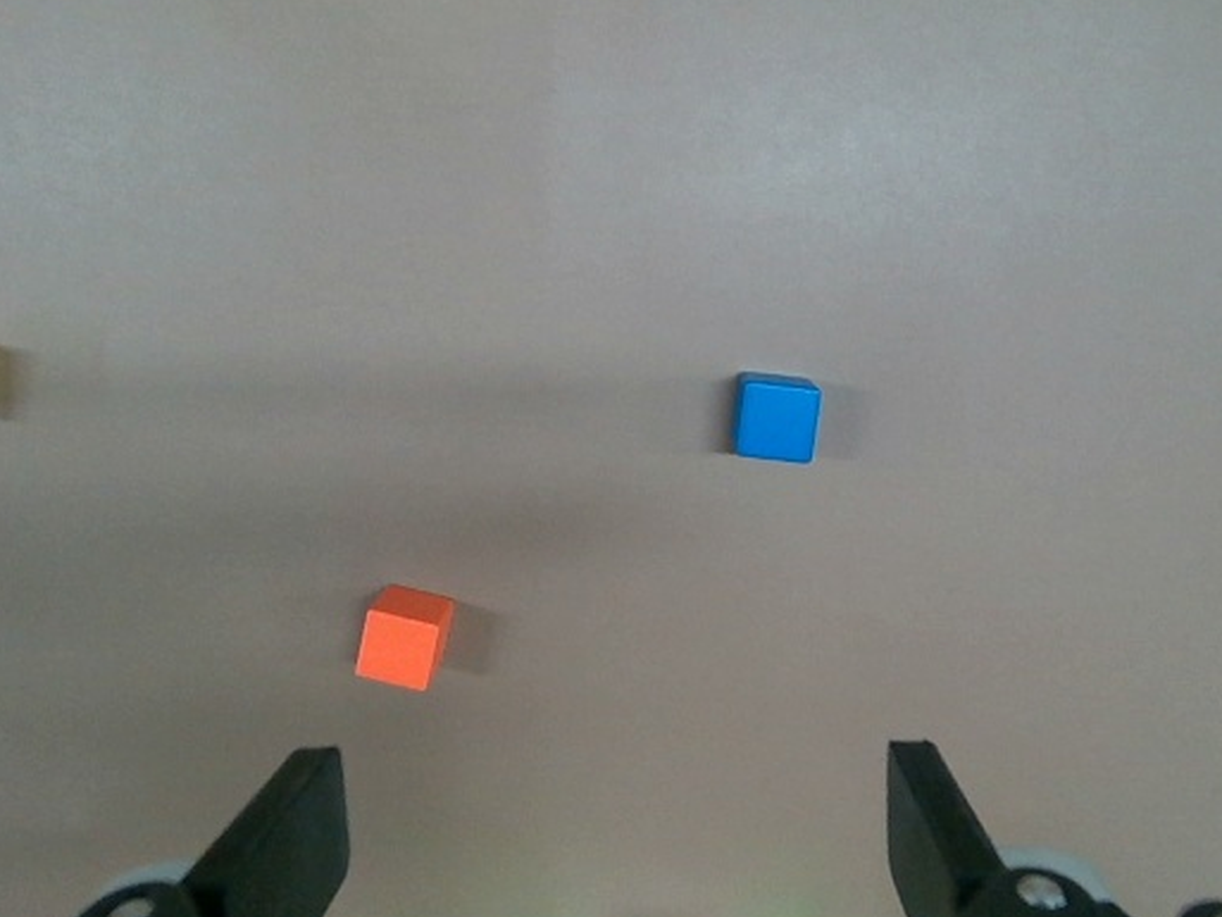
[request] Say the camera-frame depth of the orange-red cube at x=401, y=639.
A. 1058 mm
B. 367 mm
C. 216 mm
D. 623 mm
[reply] D
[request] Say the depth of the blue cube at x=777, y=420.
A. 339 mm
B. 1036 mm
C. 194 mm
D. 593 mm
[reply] D
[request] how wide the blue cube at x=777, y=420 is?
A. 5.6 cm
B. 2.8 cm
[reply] A
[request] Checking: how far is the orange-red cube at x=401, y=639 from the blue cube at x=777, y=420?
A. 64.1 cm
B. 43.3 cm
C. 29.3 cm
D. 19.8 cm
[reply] C
